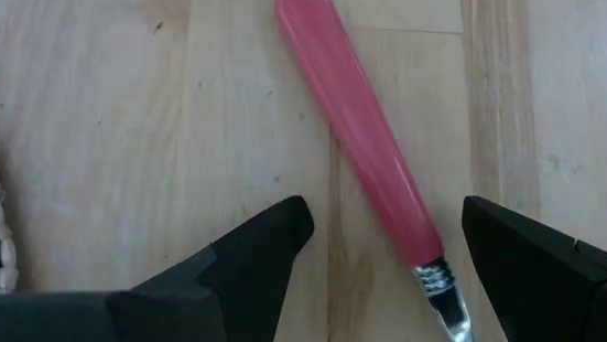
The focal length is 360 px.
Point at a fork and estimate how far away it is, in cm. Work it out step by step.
Position in the image: (360, 129)
Edge pixels: (355, 174), (401, 152)
Apparent size = √((401 - 355)² + (174 - 152)²) = 51 px
Actual size ≈ 1.5 cm
Depth = focal length × actual size / apparent size = 360 × 1.5 / 51 = 10.6 cm
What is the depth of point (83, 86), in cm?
10.2
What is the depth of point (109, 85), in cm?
10.3
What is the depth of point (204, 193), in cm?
10.2
